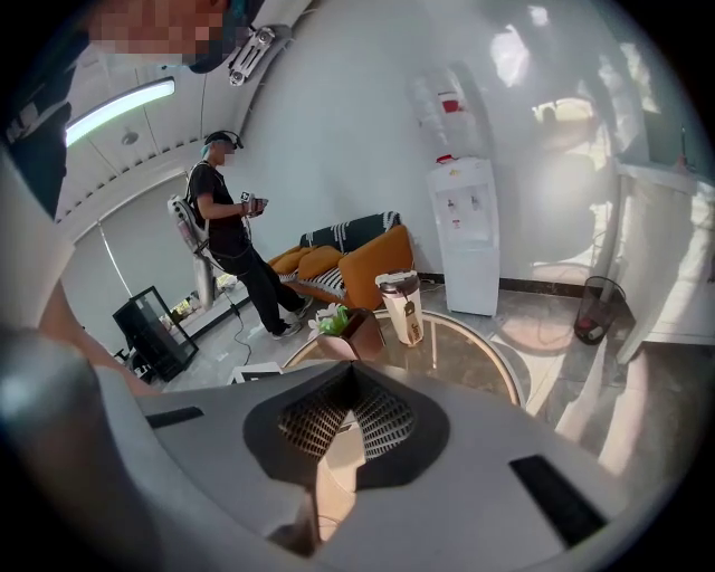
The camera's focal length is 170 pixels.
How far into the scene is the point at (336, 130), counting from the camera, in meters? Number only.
1.14
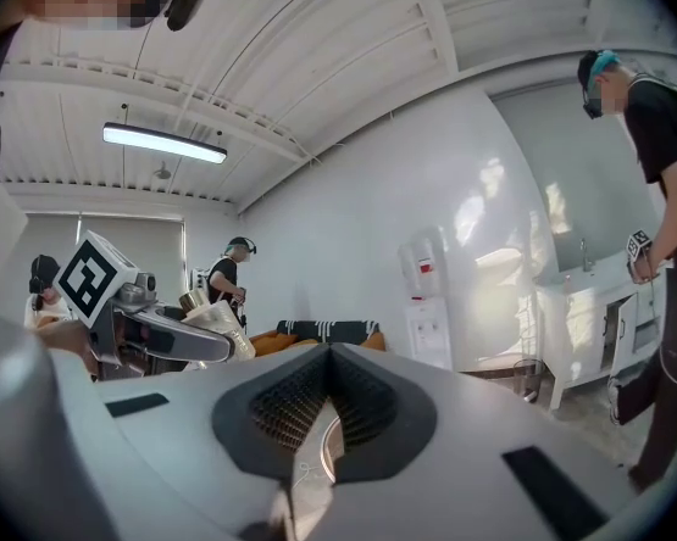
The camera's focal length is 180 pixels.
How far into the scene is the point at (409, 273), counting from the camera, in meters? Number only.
1.42
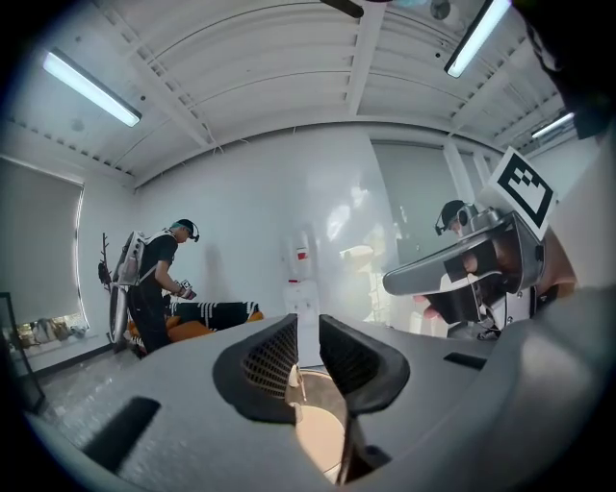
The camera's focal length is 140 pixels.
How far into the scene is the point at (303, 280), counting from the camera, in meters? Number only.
1.31
